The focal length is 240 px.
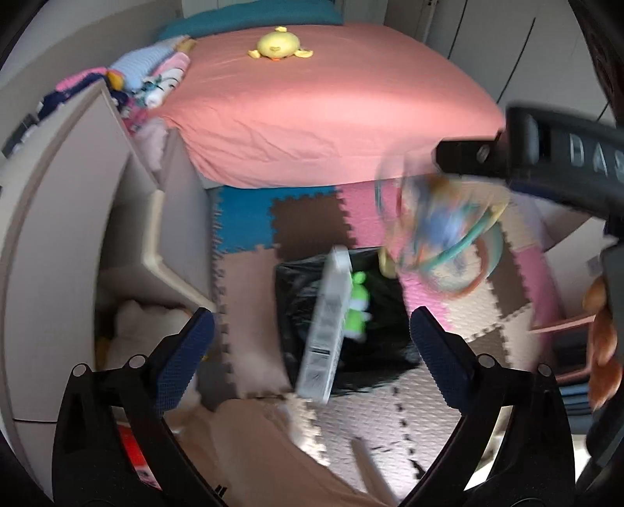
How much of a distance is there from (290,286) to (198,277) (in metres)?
0.300

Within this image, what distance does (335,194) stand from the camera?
40.09 inches

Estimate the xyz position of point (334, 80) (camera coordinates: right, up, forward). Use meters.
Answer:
(0.073, 0.590, 0.684)

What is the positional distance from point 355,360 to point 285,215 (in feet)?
2.013

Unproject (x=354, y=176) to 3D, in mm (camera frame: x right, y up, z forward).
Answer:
(174, 308, 961)

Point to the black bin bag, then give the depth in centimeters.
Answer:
[296,285], 69.7 centimeters

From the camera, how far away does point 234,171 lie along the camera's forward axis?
80.4 centimetres

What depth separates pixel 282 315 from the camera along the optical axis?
59.5 centimetres

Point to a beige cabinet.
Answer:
(70, 218)

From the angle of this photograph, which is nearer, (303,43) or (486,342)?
(486,342)

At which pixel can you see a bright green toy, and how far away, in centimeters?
(357, 304), 71.4 centimeters

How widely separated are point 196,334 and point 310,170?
86.6 cm

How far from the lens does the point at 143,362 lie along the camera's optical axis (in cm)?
6.1

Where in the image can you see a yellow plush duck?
(277, 43)

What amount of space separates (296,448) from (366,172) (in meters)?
0.957

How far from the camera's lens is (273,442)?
0.257m

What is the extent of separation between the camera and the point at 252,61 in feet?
2.452

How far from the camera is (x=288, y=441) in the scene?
11.21 inches

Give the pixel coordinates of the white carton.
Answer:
(326, 328)

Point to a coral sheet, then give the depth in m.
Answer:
(320,113), 0.693 m

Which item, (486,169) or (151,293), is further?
(151,293)

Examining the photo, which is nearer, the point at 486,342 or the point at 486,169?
the point at 486,169

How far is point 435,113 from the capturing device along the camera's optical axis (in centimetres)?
73.8
